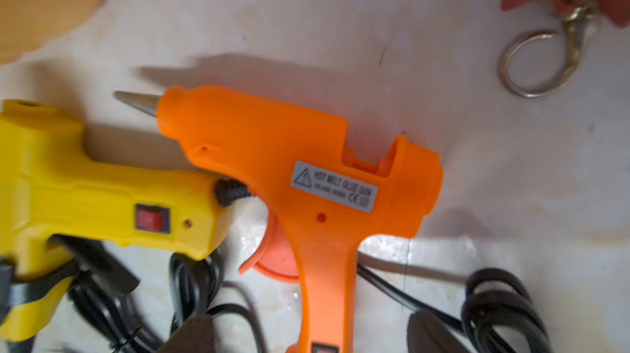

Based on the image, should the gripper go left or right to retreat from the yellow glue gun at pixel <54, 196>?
right
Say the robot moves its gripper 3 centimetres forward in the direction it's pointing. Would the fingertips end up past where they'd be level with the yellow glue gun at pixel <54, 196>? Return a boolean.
false
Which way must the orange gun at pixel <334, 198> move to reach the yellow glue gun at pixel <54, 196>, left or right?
left
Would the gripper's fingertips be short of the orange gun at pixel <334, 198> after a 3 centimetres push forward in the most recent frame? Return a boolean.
false
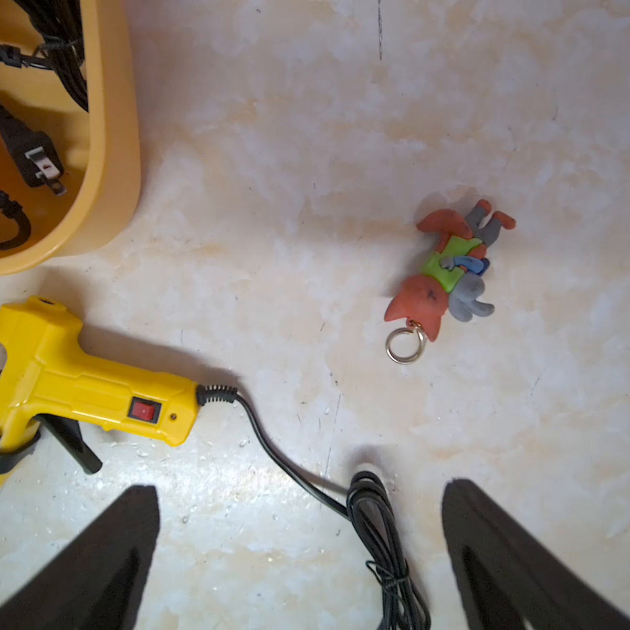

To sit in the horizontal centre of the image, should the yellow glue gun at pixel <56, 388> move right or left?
right
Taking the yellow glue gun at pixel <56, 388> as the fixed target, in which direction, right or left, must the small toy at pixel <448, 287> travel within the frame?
left
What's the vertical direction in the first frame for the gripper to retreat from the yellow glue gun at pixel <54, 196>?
down
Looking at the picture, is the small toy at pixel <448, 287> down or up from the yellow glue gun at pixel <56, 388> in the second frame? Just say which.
up
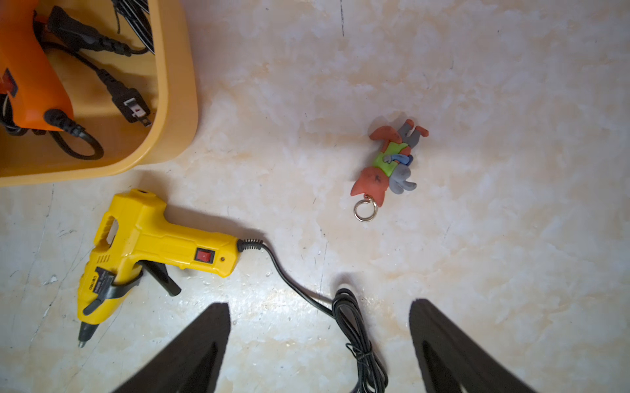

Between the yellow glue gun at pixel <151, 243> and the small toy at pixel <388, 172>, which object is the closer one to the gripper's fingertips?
the small toy
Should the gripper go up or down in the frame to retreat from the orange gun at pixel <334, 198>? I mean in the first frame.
down
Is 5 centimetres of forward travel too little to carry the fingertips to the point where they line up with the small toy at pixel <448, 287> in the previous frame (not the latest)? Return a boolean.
true
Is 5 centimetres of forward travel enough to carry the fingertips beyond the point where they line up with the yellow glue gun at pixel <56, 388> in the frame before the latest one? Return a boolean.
false
